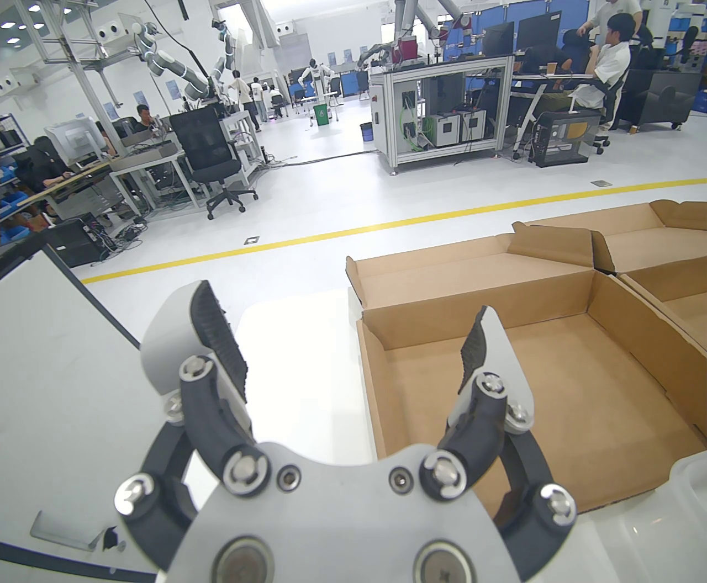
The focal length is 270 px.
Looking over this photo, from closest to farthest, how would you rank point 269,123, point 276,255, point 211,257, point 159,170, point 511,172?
point 276,255, point 211,257, point 511,172, point 159,170, point 269,123

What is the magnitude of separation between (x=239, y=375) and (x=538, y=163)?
3.38 m

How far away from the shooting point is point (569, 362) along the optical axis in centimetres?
30.2

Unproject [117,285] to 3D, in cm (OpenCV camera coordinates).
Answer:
(-195.2, -8.8, 218.2)

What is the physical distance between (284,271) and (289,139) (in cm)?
422.6

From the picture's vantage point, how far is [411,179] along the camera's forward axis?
2.70 meters

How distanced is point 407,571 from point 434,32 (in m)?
4.08

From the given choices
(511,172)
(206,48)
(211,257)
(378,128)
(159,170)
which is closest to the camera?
(211,257)

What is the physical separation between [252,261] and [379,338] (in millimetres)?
1882

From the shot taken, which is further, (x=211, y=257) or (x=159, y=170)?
(x=159, y=170)

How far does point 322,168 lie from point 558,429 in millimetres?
3756

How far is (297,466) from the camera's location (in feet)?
0.20

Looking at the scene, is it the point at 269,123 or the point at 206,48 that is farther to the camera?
the point at 269,123

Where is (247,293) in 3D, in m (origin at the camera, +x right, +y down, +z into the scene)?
(-0.652, -0.009, 1.767)

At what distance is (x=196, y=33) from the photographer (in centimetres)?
366.6

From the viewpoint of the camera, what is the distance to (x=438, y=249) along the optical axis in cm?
57.0

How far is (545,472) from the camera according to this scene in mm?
68

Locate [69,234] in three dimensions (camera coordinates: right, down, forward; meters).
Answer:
(-2.808, -0.621, 2.500)

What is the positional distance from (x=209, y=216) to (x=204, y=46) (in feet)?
10.25

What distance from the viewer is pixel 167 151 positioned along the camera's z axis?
289.3 centimetres

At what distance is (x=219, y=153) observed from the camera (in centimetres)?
282.0

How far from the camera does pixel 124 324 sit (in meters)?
1.77

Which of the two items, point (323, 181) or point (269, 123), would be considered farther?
point (269, 123)
